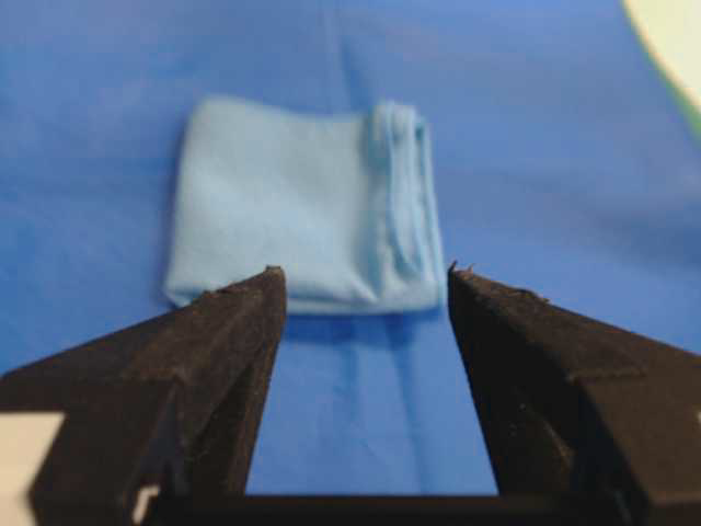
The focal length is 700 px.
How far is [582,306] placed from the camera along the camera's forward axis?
1.335 ft

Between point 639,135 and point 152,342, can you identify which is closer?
point 152,342

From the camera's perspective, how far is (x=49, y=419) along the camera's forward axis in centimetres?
7.4

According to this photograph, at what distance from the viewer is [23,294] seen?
1.226 ft

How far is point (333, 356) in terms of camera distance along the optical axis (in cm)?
37.1

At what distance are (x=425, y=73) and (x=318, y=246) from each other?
0.658 feet

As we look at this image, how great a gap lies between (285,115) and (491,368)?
14.24 inches

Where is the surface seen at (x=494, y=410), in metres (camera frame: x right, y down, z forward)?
(0.029, 0.029, 0.131)

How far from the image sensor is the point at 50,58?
488mm

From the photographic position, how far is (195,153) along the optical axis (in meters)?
0.420

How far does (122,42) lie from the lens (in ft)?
1.661

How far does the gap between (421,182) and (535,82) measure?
15.6 centimetres

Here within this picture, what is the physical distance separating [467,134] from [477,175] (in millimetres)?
40

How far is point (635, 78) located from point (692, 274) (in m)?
0.189

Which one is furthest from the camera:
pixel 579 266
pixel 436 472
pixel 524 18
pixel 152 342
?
pixel 524 18

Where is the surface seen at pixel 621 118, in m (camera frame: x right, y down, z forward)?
(0.209, -0.103, 0.512)

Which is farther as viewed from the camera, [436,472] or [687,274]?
[687,274]

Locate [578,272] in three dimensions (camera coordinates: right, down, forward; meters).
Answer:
(0.146, 0.008, 0.422)

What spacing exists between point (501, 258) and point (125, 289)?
0.220 m

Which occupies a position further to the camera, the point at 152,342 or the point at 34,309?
the point at 34,309

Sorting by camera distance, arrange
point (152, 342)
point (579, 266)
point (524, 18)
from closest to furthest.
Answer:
point (152, 342) < point (579, 266) < point (524, 18)

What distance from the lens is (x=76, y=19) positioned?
51.6 cm

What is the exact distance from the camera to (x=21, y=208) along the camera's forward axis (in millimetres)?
407
